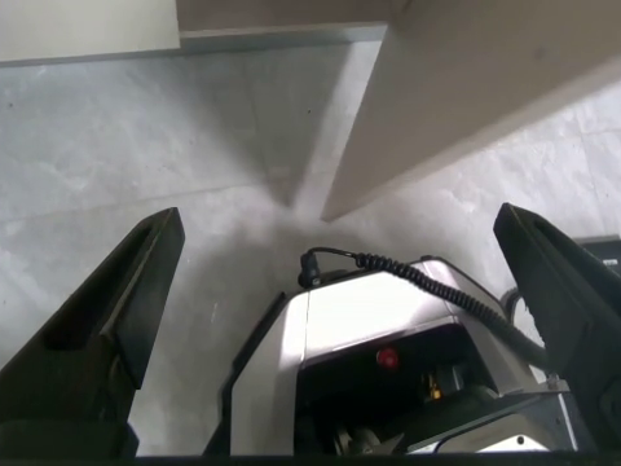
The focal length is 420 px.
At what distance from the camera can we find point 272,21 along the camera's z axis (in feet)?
2.397

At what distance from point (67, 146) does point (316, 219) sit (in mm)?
460

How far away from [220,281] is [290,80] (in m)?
0.415

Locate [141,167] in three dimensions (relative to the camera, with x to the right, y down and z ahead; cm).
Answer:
(-30.3, -11.7, 75.5)

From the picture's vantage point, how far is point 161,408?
0.732m

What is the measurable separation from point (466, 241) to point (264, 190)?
0.449 m

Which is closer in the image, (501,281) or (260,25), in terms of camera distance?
(260,25)

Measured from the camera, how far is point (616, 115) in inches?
41.22

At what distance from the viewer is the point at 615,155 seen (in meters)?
1.030

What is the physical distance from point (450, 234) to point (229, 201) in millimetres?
471

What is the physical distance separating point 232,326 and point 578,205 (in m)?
0.842

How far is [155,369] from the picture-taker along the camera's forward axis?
0.730 metres

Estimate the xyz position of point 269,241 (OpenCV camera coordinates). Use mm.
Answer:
(-79, 16, 807)

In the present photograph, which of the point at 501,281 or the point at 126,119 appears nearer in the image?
the point at 126,119

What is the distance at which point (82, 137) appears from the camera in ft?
2.407

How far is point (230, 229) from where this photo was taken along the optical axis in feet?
2.590

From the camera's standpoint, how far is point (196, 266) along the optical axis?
30.25 inches

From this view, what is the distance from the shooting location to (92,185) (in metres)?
0.731

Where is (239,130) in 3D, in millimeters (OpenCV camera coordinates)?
(-135, -196, 807)

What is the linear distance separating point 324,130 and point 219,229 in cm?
28.6
